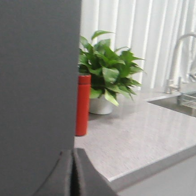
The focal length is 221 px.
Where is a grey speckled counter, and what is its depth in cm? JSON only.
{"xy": [143, 140], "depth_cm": 82.0}
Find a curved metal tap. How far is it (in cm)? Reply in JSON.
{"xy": [174, 64], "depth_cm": 152.4}
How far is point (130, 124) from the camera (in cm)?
95.2
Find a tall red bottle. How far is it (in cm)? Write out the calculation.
Position in the image: (82, 105)
Edge pixels: (81, 135), (84, 75)
Size in pixels = √((84 − 81)² + (135 − 75)²) = 60 px
Physical size ≈ 22.6 cm
Distance from the camera = focal length × physical size ÷ size in pixels = 221 × 22.6 ÷ 60 = 83.2 cm
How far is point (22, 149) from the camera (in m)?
0.341
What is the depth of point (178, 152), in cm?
76.0
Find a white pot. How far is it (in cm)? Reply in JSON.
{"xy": [101, 106], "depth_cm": 102.0}
